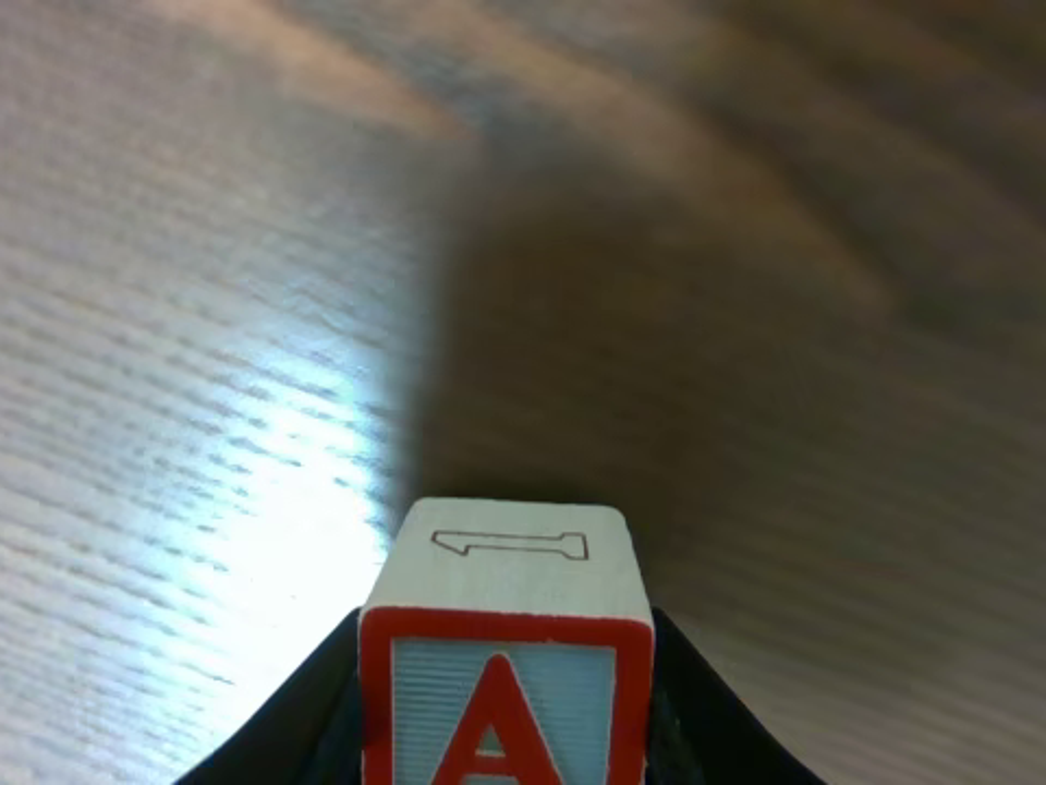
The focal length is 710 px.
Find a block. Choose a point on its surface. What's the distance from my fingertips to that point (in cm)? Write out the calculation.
Where the fingertips would meet: at (489, 644), depth ≈ 9.5 cm
Block: at (504, 639), depth ≈ 7.0 cm
Ahead = object depth - fingertip depth = 7.0 - 9.5 = -2.5 cm
Right of the fingertips ≈ 0.2 cm
Down from the fingertips ≈ -0.9 cm
Distance = √(ahead² + right² + down²) = √((-2.5)² + 0.2² + (-0.9)²) = 2.7 cm
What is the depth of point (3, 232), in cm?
9.6
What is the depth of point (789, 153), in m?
0.089
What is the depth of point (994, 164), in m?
0.089
